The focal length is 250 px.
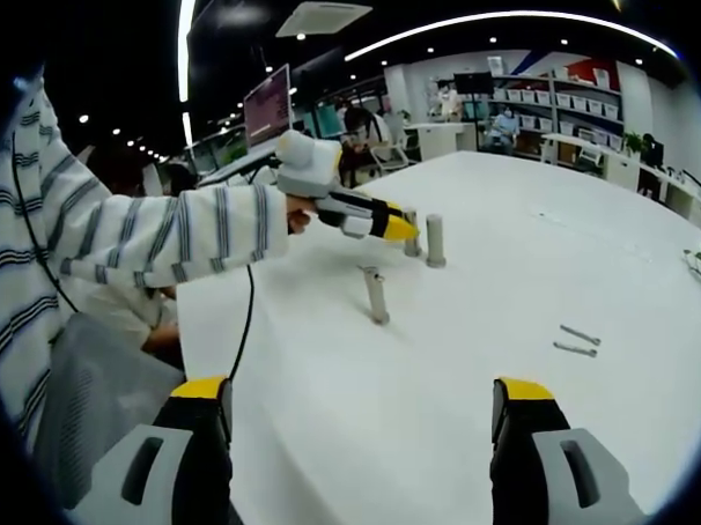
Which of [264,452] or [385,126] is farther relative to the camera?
[385,126]

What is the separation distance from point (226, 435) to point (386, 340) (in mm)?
162

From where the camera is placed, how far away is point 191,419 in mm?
84

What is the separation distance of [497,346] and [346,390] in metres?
0.138

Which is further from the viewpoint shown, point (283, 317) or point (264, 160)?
point (264, 160)

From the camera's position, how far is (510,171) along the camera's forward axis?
0.608 meters

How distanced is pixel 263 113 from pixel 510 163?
2.865 feet

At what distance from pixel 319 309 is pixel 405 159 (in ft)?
7.565

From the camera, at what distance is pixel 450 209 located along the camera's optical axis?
1.429 feet

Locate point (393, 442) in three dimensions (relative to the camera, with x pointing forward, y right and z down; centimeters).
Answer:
(13.7, 3.0, 12.6)

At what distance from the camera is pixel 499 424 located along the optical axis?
0.095 metres

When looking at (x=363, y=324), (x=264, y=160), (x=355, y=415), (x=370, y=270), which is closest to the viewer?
(x=355, y=415)

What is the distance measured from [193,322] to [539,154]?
5.342m

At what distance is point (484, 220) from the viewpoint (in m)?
0.376

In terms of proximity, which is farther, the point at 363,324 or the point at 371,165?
the point at 371,165

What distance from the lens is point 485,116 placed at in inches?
122.40

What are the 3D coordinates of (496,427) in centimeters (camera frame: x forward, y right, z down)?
(9.7, 8.3, 9.2)

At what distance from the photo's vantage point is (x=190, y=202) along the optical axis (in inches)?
9.14

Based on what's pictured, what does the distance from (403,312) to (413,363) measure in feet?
0.211

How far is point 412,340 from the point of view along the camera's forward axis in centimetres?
21.3

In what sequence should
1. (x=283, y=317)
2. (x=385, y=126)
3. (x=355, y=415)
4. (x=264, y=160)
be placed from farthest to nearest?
(x=385, y=126)
(x=264, y=160)
(x=283, y=317)
(x=355, y=415)

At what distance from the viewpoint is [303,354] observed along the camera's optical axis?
226mm

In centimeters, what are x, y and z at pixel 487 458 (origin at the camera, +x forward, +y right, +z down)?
(10.6, 9.2, 13.1)
